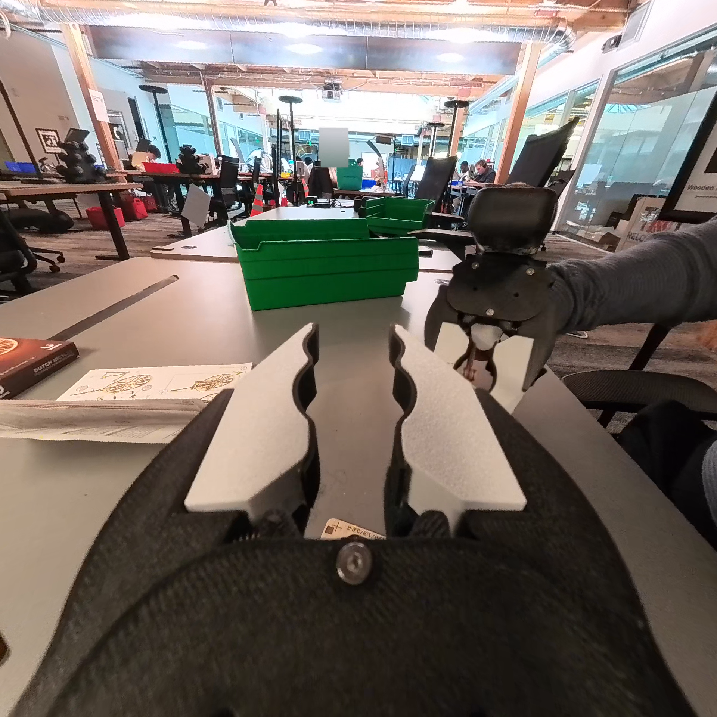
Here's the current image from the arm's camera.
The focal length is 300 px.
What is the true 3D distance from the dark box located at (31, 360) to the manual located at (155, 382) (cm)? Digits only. 11.6
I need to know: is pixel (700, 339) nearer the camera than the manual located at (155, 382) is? no
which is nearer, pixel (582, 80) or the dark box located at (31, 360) dark box located at (31, 360)
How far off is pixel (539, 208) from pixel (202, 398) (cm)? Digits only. 29.5
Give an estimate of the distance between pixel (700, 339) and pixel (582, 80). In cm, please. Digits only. 516.5
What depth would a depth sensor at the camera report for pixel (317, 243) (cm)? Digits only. 43.2
